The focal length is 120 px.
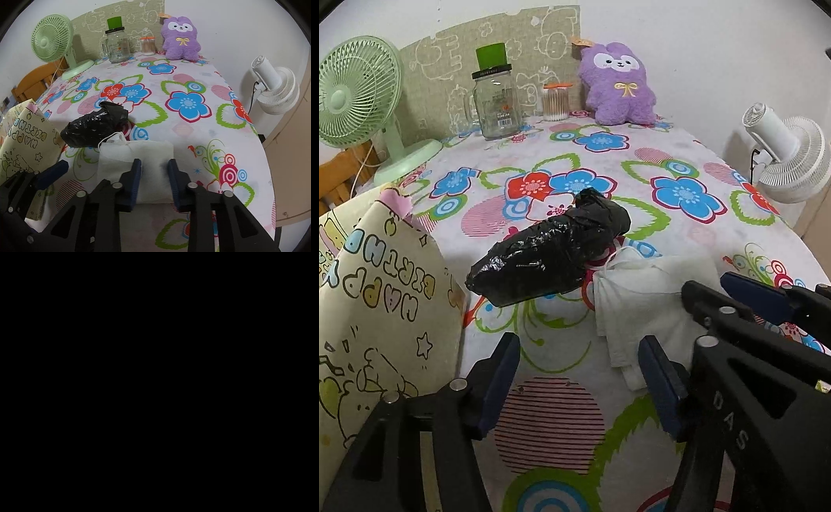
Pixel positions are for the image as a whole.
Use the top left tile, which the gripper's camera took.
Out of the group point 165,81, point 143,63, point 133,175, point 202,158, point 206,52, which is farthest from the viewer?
point 206,52

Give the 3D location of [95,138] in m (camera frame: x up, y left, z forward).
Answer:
(-0.008, 0.077, 0.142)

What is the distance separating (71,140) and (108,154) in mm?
69

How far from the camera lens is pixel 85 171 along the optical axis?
0.446 ft

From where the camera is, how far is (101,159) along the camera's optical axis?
12.8cm

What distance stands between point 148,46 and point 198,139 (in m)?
0.424

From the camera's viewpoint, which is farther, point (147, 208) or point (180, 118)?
point (180, 118)

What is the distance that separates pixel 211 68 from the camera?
1.026 ft

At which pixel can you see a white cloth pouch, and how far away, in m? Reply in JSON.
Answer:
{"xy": [151, 155], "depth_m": 0.128}

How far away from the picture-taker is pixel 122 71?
1.044ft

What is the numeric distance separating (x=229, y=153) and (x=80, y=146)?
8.39 inches

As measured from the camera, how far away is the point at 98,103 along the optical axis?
0.224m

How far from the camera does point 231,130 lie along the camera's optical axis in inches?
6.36

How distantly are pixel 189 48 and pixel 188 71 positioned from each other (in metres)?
0.121

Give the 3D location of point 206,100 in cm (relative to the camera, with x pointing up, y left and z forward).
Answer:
(6.2, -10.0, 20.8)

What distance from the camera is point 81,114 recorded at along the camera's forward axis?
0.208 m

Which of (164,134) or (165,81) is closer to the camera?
(164,134)

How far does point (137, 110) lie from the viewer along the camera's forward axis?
20.0 centimetres
